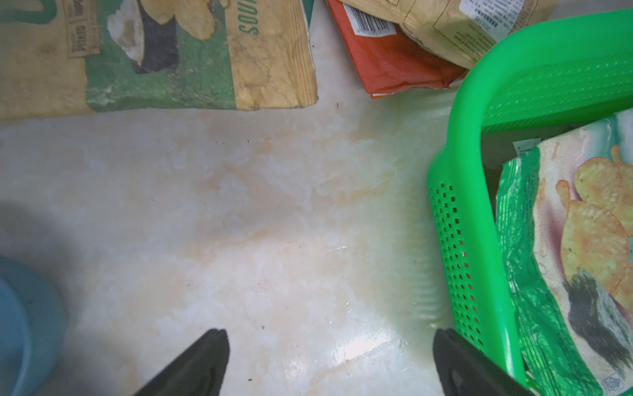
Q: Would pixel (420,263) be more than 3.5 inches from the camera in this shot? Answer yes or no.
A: yes
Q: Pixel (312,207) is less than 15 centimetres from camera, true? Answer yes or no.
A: no
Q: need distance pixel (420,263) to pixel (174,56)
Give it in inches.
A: 9 inches
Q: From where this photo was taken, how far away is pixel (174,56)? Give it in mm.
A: 135 millimetres
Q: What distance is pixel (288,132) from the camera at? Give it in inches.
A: 8 inches
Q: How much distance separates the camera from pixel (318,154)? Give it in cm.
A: 20 centimetres
